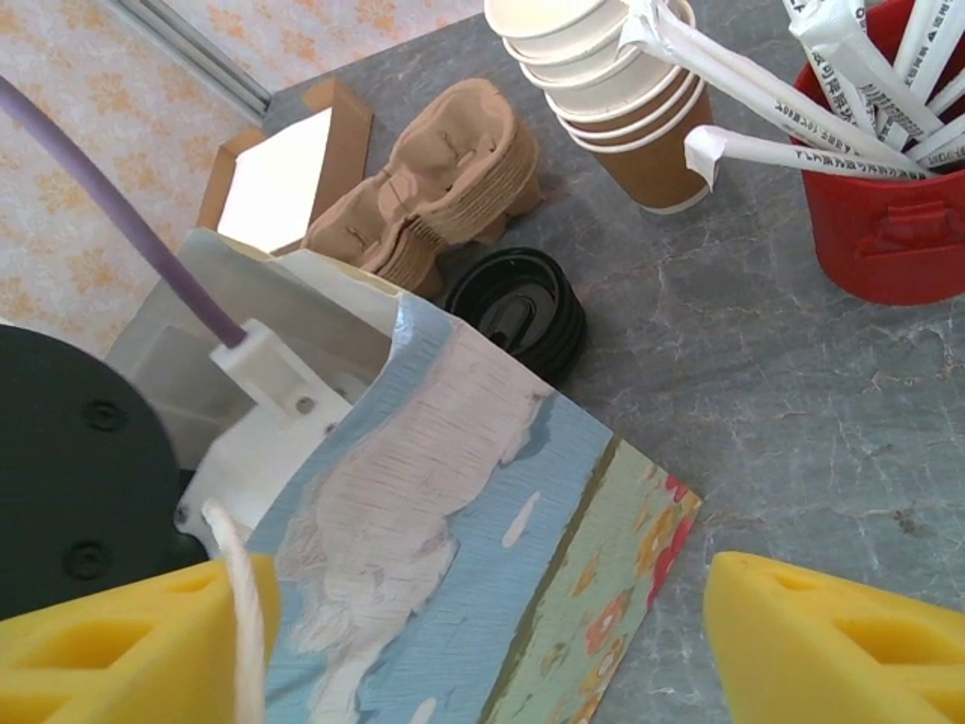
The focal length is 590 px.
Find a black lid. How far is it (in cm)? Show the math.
Location: (517, 297)
Edges: (474, 266), (582, 343)
Size in the image = sqrt((582 - 474)**2 + (343 - 266)**2) = 133 px
Physical size ~ 9.2 cm
Distance from the camera = focal length * physical size / size in the image = 590 * 9.2 / 133 = 40.8 cm
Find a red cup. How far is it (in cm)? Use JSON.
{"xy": [890, 240], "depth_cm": 25.6}
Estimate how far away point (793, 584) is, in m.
0.079
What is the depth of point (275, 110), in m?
0.825
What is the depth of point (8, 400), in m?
0.096
